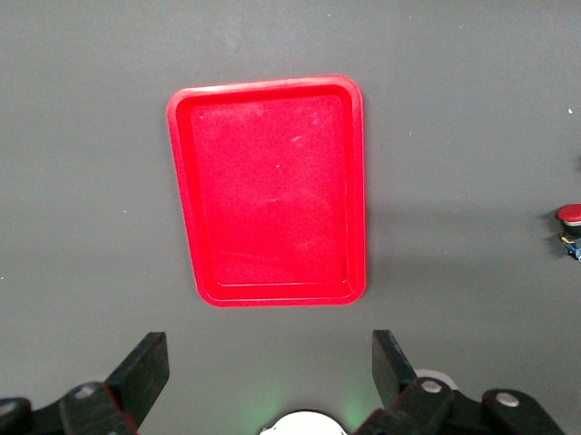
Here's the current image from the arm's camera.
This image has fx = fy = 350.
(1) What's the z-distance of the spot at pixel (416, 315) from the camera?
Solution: The spot at pixel (416, 315) lies at roughly 22.4 inches from the camera.
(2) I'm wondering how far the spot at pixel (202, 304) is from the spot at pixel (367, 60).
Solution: The distance separating the spot at pixel (367, 60) and the spot at pixel (202, 304) is roughly 18.0 inches.
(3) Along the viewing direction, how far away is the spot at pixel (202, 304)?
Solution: In camera coordinates, the spot at pixel (202, 304) has a depth of 23.5 inches.
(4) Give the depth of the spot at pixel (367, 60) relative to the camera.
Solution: From the viewpoint of this photo, the spot at pixel (367, 60) is 18.2 inches away.
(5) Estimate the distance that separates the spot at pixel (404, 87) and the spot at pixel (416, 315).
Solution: The vector from the spot at pixel (404, 87) to the spot at pixel (416, 315) has a length of 13.9 inches.
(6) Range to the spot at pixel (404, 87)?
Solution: In camera coordinates, the spot at pixel (404, 87) has a depth of 18.5 inches.
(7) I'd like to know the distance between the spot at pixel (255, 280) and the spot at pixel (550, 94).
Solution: The 3D distance between the spot at pixel (255, 280) and the spot at pixel (550, 94) comes to 19.3 inches.
